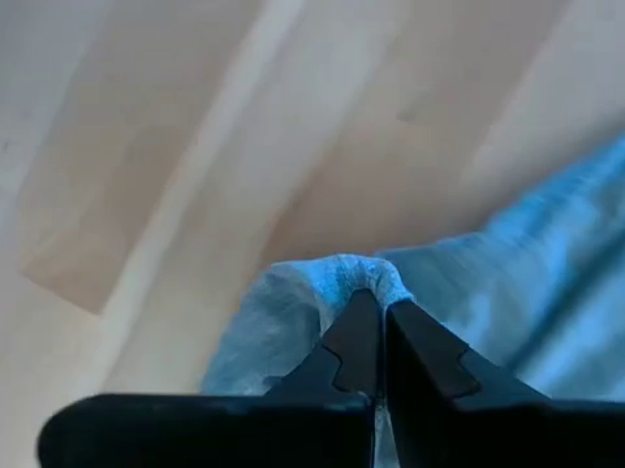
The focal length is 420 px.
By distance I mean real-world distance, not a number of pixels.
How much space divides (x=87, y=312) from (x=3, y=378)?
0.151 ft

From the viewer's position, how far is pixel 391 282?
107mm

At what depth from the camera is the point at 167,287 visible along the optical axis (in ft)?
0.550

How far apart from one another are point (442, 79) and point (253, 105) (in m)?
0.071

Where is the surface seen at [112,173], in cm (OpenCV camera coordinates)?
(-7.5, -2.3, 16.0)

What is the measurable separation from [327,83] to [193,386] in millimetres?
132

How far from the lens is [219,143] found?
159 millimetres

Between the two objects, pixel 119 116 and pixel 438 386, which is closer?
pixel 438 386

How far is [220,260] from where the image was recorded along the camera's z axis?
0.166 meters

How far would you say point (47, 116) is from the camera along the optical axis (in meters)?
0.157

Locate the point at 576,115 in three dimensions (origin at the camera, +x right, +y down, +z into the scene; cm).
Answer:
(10.1, -4.6, 15.7)

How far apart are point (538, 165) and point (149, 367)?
0.175 meters

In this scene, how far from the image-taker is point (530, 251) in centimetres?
16.0

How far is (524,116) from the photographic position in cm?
15.7

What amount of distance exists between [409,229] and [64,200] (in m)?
0.132

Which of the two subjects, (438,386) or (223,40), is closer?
(438,386)

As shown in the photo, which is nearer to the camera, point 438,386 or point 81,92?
point 438,386

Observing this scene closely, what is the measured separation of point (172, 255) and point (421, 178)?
10.1 cm

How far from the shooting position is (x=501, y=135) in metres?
0.158

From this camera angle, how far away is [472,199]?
0.533 ft

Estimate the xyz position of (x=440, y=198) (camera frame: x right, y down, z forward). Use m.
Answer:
(0.050, -0.014, 0.162)
